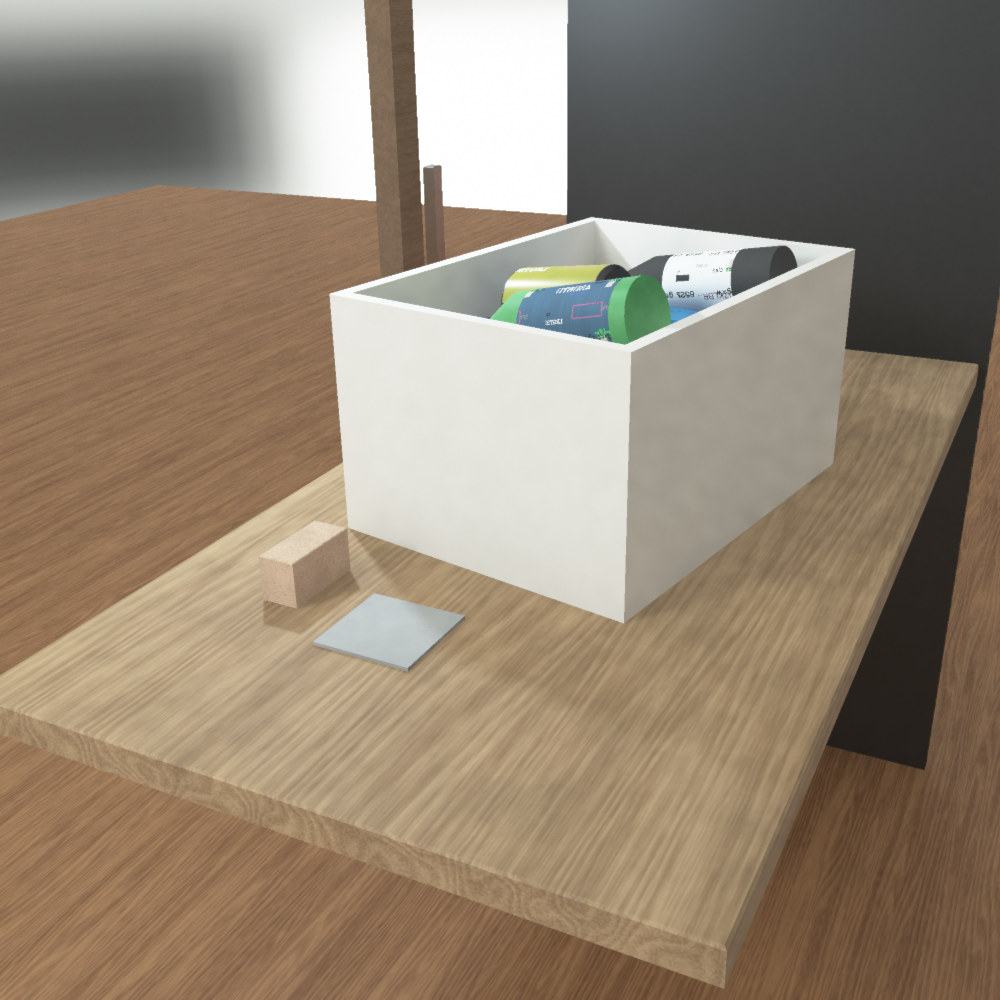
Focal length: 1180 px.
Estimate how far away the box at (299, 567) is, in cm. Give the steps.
Actual span: about 8.3 cm
Endpoints: (263, 591), (347, 538)
Span in the image = sqrt((347 - 263)^2 + (591 - 538)^2) = 99 px
Distance = focal length * actual span / span in the image = 1180 * 8.3 / 99 = 98.9 cm
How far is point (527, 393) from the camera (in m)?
0.902
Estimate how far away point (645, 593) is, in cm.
93.8
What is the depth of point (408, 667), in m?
0.863
